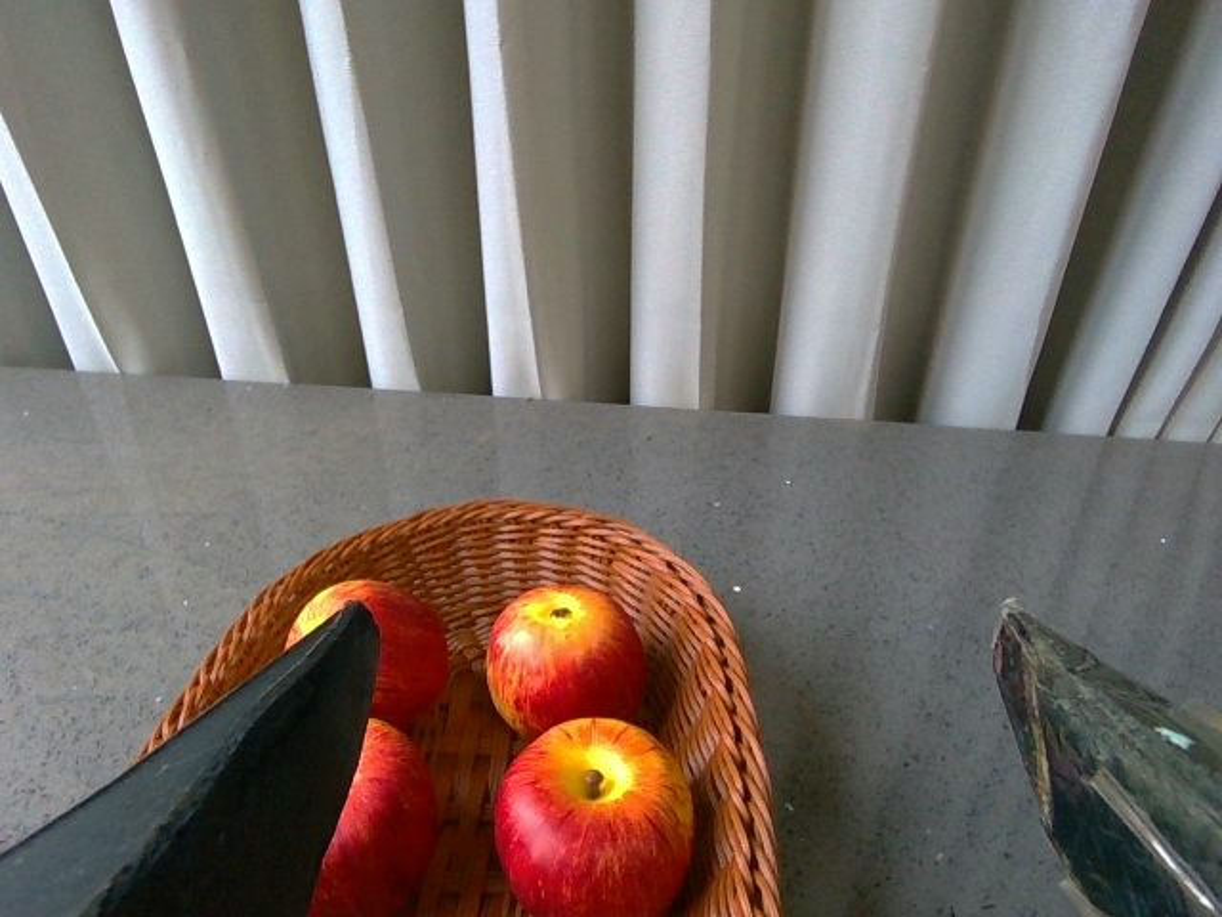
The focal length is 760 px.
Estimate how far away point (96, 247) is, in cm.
66.9
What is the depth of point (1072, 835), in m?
0.083
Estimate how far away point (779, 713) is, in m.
0.396
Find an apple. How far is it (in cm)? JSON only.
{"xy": [592, 812], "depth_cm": 25.2}
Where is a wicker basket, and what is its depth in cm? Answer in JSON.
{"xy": [468, 554], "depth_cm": 42.6}
